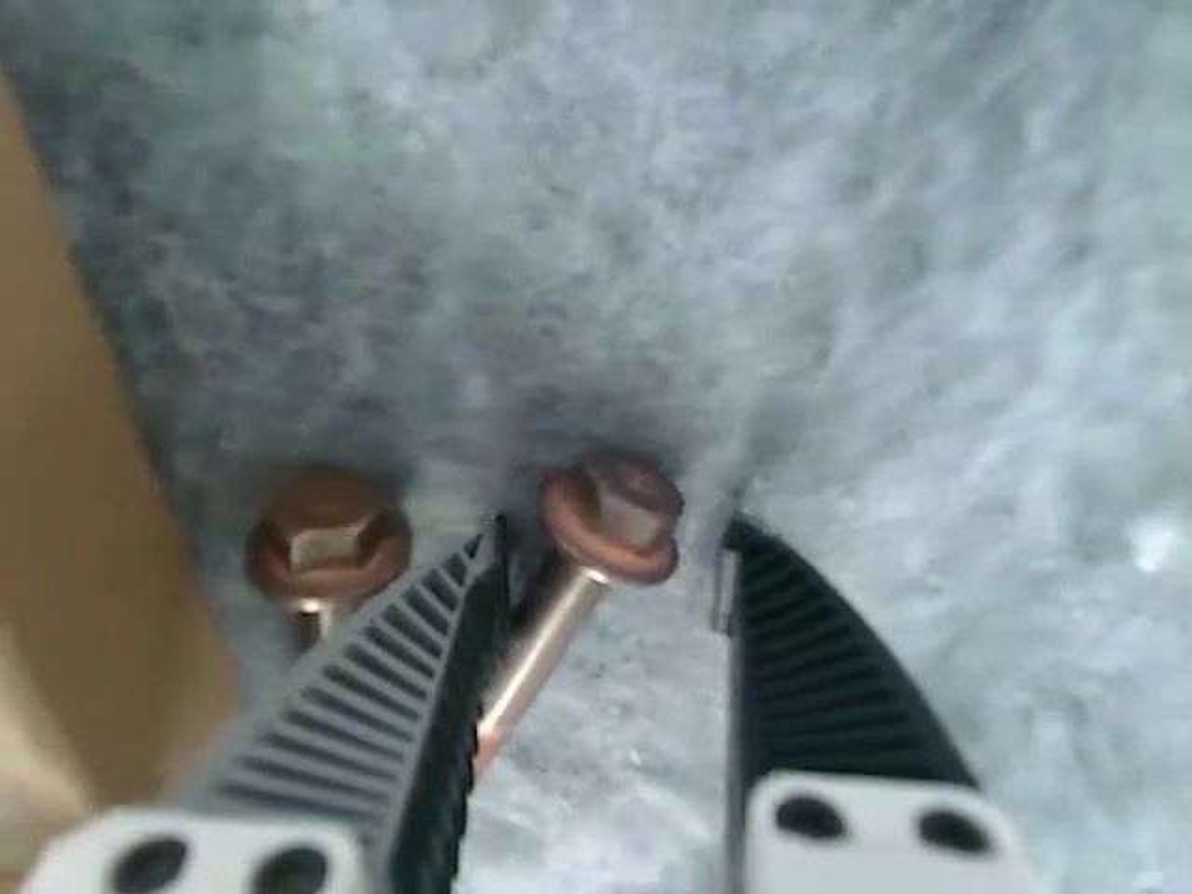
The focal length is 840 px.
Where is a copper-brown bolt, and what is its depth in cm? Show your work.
Position in the image: (328, 544)
Edges: (264, 592), (386, 493)
Size in the image = √((386 − 264)² + (592 − 493)²) = 157 px
Physical size ≈ 2.1 cm
Distance = focal length × physical size ÷ size in the image = 840 × 2.1 ÷ 157 = 11.2 cm
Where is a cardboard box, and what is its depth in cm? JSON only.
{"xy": [118, 680], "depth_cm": 10.0}
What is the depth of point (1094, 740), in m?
0.159
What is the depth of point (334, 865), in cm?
7.0
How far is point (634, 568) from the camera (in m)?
0.111
